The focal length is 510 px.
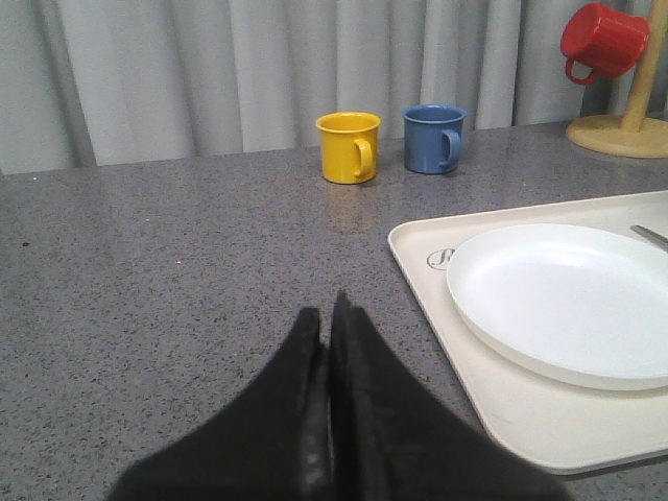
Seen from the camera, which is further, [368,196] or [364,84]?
[364,84]

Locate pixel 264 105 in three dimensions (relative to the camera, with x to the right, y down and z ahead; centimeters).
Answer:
(-9.7, -16.7, 70.5)

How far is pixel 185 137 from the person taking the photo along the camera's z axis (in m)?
0.71

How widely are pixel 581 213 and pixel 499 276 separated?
153 mm

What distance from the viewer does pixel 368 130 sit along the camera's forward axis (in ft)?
1.91

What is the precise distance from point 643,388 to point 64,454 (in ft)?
1.10

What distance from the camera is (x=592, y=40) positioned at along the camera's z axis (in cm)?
59.8

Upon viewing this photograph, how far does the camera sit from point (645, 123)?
2.359 ft

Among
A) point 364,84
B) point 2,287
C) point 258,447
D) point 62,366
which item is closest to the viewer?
point 258,447

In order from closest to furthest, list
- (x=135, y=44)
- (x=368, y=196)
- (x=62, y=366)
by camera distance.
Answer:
1. (x=62, y=366)
2. (x=368, y=196)
3. (x=135, y=44)

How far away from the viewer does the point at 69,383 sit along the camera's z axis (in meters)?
0.34

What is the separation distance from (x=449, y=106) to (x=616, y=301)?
1.107 feet

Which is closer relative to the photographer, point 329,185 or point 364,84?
point 329,185

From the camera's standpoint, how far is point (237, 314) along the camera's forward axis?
15.63 inches

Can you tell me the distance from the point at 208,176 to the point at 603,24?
50.5cm

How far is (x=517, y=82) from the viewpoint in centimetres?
76.7

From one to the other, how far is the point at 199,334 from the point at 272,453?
332 millimetres

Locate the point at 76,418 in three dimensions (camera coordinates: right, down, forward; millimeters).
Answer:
(-157, 116, 315)

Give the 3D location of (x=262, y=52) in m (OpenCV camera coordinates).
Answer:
(-0.095, -0.228, 0.672)

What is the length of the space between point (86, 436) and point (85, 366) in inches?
2.56

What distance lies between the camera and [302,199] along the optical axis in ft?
1.92

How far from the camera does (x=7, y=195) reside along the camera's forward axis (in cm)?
63.4

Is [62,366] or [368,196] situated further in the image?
[368,196]
